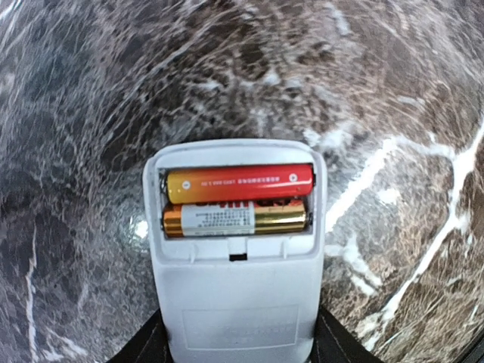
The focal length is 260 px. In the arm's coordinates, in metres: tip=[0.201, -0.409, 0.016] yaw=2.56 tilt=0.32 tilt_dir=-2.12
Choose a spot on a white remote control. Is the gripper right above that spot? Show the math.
White remote control: pixel (246, 309)
Going straight down, the gripper lands at: (241, 319)
Offset right in the picture ≈ 0.002 m
Offset up in the picture ≈ 0.018 m
Picture right, in the arm's axes = (cos(yaw), sin(yaw)) = (cos(2.56), sin(2.56)) = (-0.836, 0.549)
Picture up, in the arm's axes = (-sin(yaw), cos(yaw)) = (-0.549, -0.836)
Move = offset right × picture right + offset up × picture up = 0.002 × (-0.836, 0.549) + 0.018 × (-0.549, -0.836) = (-0.012, -0.014) m
New position = tip + move = (0.201, -0.409) + (-0.012, -0.014) = (0.189, -0.423) m
Distance to move = √((-0.012)² + (-0.014)²) = 0.018 m
Lined up (within 0.02 m)? 0.018 < 0.02, so yes
